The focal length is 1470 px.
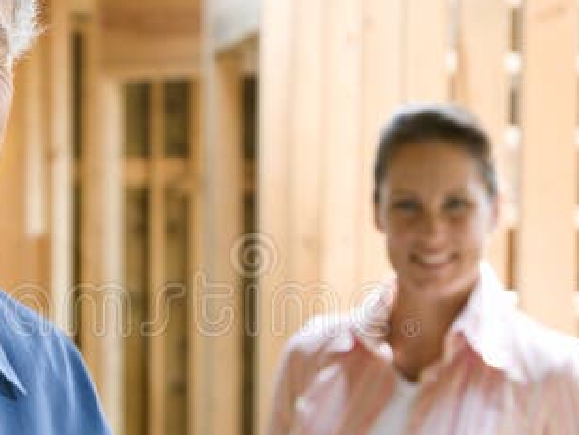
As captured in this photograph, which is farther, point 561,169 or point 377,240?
point 377,240

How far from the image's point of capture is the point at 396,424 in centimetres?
237

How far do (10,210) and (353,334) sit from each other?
4622 millimetres

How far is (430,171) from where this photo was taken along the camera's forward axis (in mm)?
2474

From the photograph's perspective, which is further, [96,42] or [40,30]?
[96,42]

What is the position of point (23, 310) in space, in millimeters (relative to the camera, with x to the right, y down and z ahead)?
(-247, 86, 1354)

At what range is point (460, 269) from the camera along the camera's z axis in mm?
2435

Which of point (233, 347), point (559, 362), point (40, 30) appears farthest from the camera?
point (233, 347)

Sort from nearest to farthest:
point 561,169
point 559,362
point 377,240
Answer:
1. point 559,362
2. point 561,169
3. point 377,240

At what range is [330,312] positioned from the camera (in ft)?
13.1

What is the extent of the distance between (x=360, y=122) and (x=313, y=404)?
56.6 inches

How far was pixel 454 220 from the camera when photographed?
8.02 feet

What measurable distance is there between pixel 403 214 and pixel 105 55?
5223 mm

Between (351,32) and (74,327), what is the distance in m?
4.88

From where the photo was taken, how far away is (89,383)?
135 cm

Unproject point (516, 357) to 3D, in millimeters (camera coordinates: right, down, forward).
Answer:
(352, 219, 2344)

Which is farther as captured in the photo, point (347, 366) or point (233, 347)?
point (233, 347)

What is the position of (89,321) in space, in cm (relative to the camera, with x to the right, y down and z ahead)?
(-116, 60, 846)

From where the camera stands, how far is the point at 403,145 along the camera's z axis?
250cm

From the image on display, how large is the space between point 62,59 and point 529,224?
15.5 feet

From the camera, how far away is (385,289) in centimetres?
257

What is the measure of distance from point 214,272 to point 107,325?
9.10ft

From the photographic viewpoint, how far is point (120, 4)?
7.49 metres
